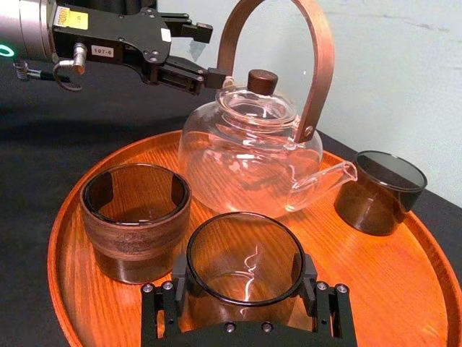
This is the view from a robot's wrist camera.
- Grasp planning: width of the brown cup seen at (135, 204)?
(A) 4 cm
(B) 11 cm
(C) 6 cm
- C
- Let me check the distance from the teapot seen at (250, 153) to the brown cup seen at (135, 204).
(A) 6 cm
(B) 32 cm
(C) 10 cm
(D) 18 cm
- C
